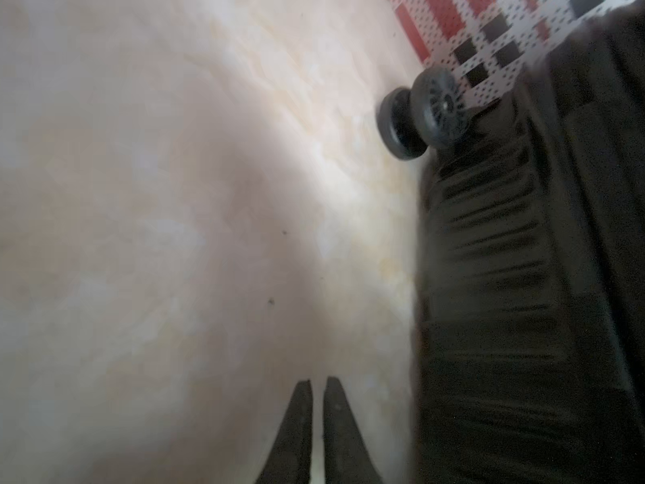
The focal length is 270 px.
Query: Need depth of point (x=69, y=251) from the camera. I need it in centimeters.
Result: Approximately 8.0 centimeters.
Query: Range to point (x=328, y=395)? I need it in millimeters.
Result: 83 millimeters.
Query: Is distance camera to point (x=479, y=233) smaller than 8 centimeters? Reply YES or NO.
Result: NO
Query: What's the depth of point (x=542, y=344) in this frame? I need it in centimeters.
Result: Depth: 12.8 centimeters.
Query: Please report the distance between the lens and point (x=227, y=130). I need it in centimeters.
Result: Close to 12.9 centimeters.
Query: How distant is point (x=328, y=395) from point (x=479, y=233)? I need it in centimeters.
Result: My estimate is 14.2 centimeters.
